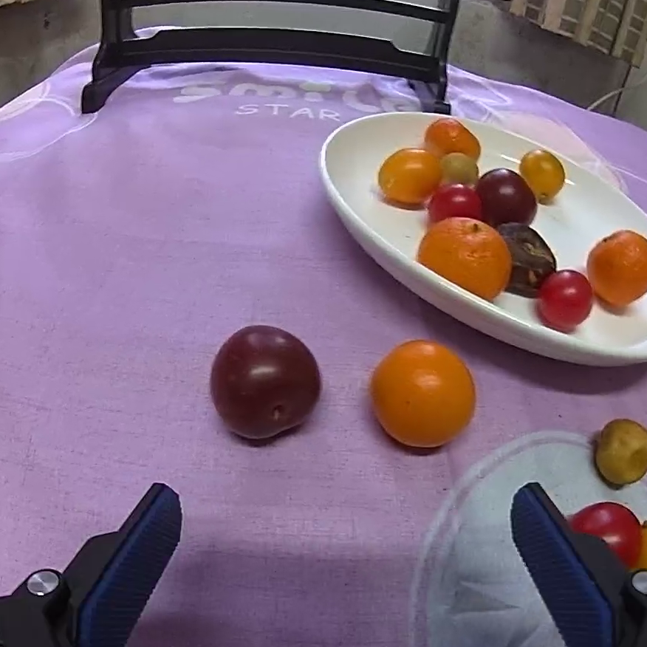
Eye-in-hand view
Making a collage where they overlap and the real depth order is kept, which of the cherry tomato near (566, 297) or the red tomato near (608, 521) goes behind? Return JSON.
Answer: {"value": "the cherry tomato"}
Suppose a depth sensor's output is colored so far things are bright and near things are dark. Which of the red tomato near (608, 521) or the cherry tomato near (566, 297) shows up darker? Return JSON.
Answer: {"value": "the red tomato"}
If x were measured leftward from the right edge, which of the white plate near (587, 210) and the image centre would have the higher x, the object or the centre? Return JSON.
Answer: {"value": "the centre"}
If a strip of tape covers one side edge of the picture far enough to hide the cherry tomato near (566, 297) but not the dark brown round fruit near (267, 384), which edge is it on: right or left? Return JSON.
Answer: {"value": "right"}
Which way should I push the dark brown round fruit near (267, 384) to get it farther from the red tomato near (608, 521): right or left, from the camera's view? Return JSON.
Answer: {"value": "left"}
From the camera's own point of view, is the white plate near (587, 210) toward its left or right? Return JSON.
Answer: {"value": "right"}
